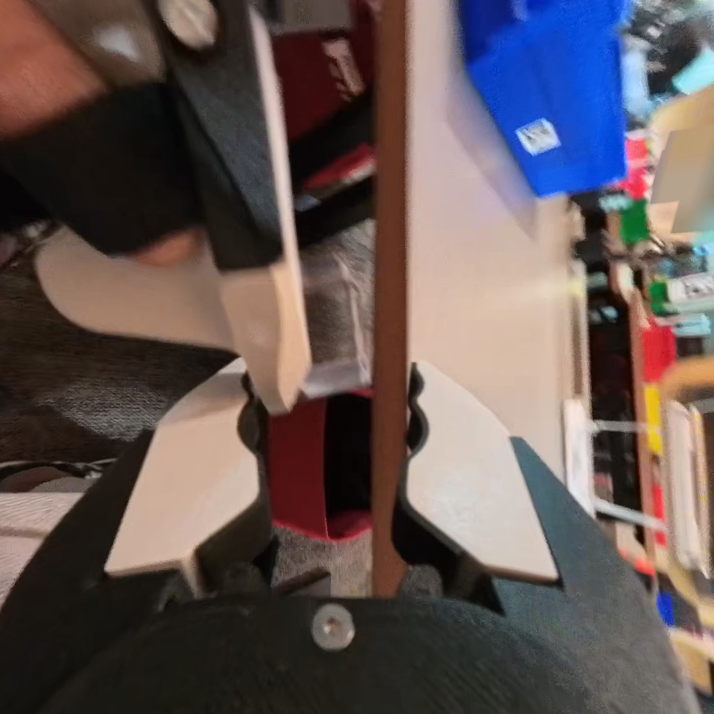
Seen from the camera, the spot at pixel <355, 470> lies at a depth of 34.7 inches.
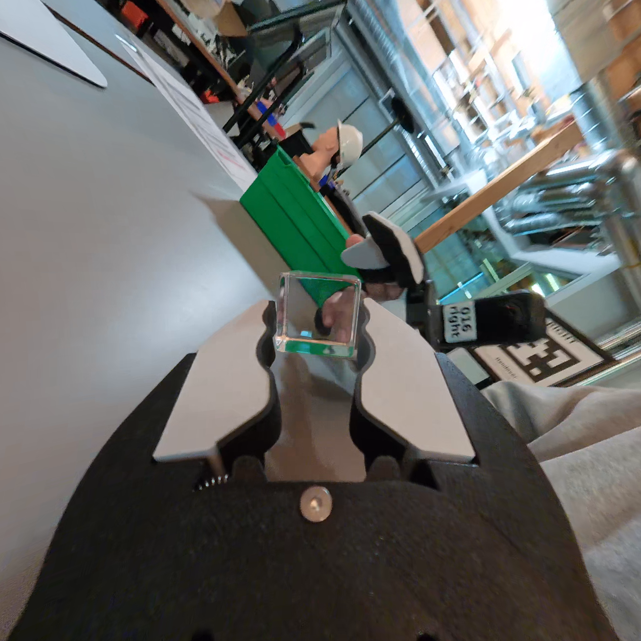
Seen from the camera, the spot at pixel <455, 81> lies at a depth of 146.9 inches.
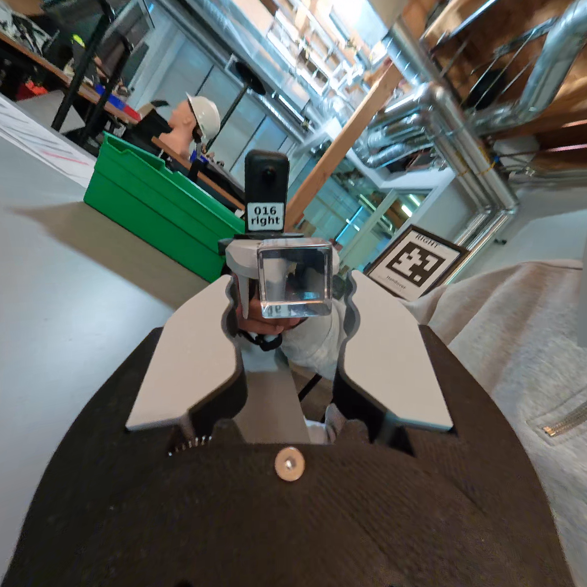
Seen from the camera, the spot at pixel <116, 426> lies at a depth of 2.4 inches.
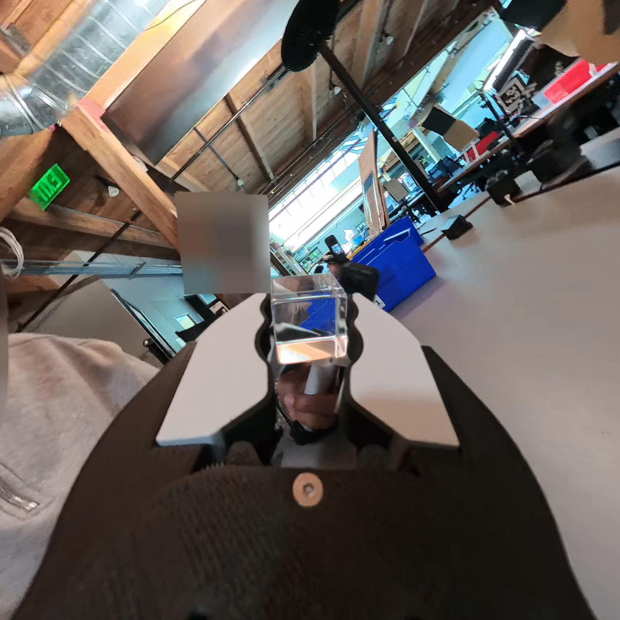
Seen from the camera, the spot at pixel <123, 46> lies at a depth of 60.1 inches.
